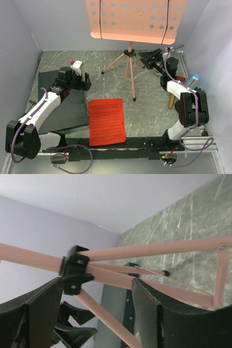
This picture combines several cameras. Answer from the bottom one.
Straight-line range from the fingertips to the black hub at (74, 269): 4 centimetres.
